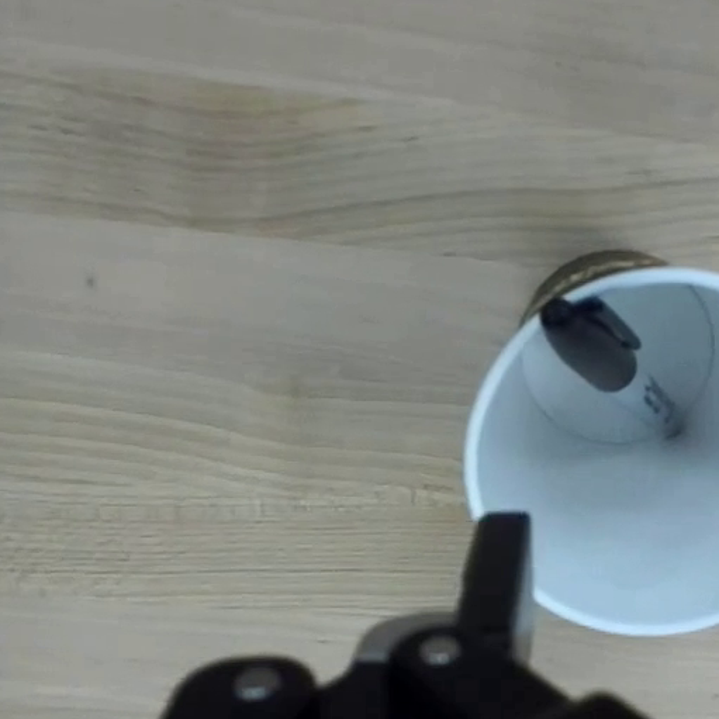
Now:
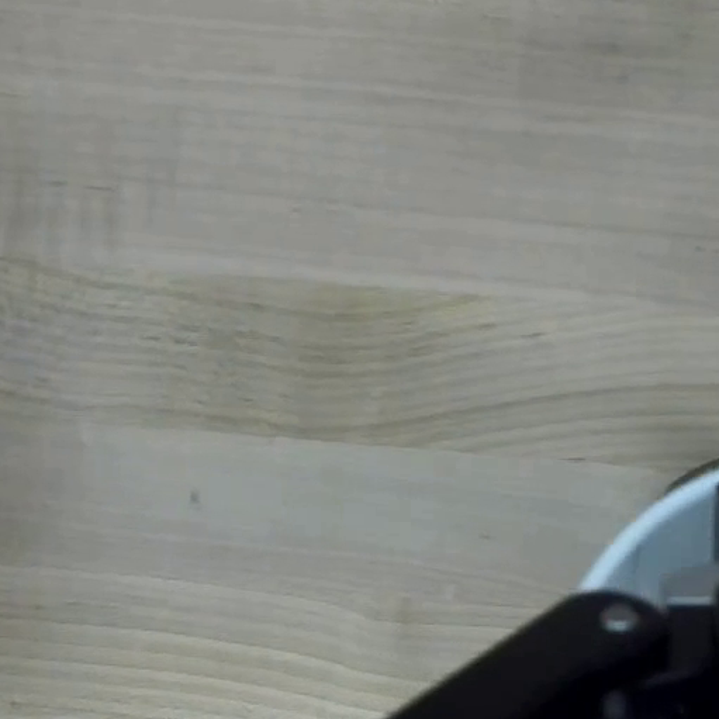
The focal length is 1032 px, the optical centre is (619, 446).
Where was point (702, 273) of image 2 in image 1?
[562, 87]
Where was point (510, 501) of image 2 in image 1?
[388, 290]
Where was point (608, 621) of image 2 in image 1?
on the gripper
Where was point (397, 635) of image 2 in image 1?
[288, 407]
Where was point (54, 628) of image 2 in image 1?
out of view
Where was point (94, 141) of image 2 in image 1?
out of view
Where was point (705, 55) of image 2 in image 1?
out of view
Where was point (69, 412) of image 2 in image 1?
out of view
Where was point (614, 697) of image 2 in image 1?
on the gripper
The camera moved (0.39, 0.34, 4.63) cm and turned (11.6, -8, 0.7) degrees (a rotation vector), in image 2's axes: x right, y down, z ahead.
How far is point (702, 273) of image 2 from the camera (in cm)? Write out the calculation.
Same point in image 1: (562, 87)
Lens distortion: small
Without the rotation = (562, 87) rotated by (-11.6, 8, -0.7) degrees = (703, 308)
Disparity in y = 308 - 273 = 35 px
Pixels from centre = 308 - 446 = -138 px
Depth = (focal length · move down - pixels from centre · move ahead) / disparity = (1032 · 0.34 - (-138) · 4.63) / 35 = (350.88 - (-638.94)) / 35 = 989.82 / 35 = 28.3 cm
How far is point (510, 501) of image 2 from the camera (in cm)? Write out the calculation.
Same point in image 1: (388, 290)
Lens distortion: small
Without the rotation = (388, 290) rotated by (-11.6, 8, -0.7) degrees = (537, 503)
Disparity in x = 537 - 510 = 27 px
Pixels from centre = 537 - 619 = -82 px
Depth = (focal length · move right - pixels from centre · move ahead) / disparity = (1032 · 0.39 - (-82) · 4.63) / 27 = (402.48 - (-379.66)) / 27 = 782.14 / 27 = 29.0 cm
